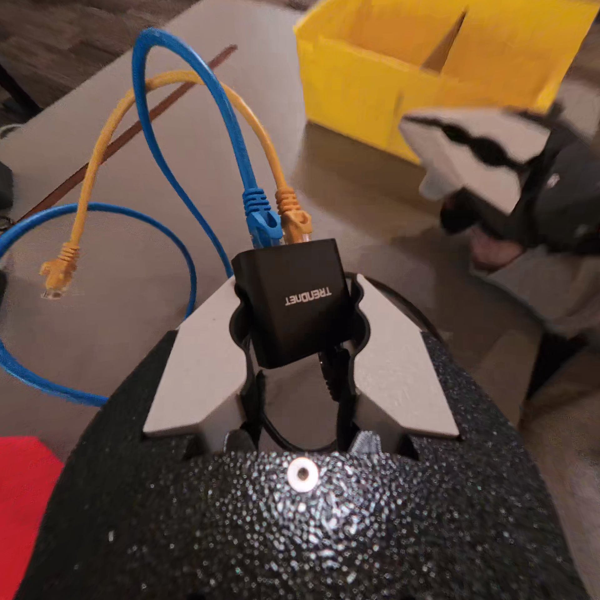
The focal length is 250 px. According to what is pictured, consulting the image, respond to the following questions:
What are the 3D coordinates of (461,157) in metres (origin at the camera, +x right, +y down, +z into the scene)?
(0.113, -0.100, 0.177)

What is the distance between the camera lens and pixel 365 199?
32.2 centimetres

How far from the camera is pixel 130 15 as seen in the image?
1829mm

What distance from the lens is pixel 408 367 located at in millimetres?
78

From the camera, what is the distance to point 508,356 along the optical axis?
24.4 centimetres

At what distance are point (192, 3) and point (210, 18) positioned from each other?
222.2cm

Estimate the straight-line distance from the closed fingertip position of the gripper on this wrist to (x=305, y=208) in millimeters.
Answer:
196

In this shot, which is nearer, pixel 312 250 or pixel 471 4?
pixel 312 250

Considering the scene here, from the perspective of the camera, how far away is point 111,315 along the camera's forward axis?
0.901ft

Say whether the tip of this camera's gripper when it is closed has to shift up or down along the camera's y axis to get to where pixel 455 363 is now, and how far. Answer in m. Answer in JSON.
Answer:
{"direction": "down", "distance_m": 0.035}

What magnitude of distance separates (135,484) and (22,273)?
39.0 centimetres

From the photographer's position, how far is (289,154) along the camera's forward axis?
0.357 m

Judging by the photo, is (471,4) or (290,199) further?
(471,4)

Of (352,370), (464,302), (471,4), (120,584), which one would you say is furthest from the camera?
(471,4)

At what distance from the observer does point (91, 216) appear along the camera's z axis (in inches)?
12.85

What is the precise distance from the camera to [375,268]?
0.285 meters

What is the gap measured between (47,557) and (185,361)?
0.044 metres

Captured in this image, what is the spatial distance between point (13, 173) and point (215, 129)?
0.956 ft

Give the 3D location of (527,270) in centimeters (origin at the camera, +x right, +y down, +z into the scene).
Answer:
(20.5, -2.7, 22.7)

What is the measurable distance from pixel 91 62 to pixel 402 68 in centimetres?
237.0

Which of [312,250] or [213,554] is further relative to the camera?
[312,250]

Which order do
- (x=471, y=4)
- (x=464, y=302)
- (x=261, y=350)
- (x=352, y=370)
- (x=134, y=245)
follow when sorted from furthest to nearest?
1. (x=471, y=4)
2. (x=134, y=245)
3. (x=464, y=302)
4. (x=261, y=350)
5. (x=352, y=370)

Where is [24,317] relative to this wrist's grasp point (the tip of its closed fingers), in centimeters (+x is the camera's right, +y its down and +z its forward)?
(-30.4, 3.5, 12.5)

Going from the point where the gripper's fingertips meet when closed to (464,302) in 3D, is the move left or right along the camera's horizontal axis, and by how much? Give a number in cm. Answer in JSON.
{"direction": "right", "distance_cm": 17.4}

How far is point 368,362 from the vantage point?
0.079 metres

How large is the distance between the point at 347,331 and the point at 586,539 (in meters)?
0.274

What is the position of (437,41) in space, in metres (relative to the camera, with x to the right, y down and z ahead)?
(0.202, -0.380, 0.371)
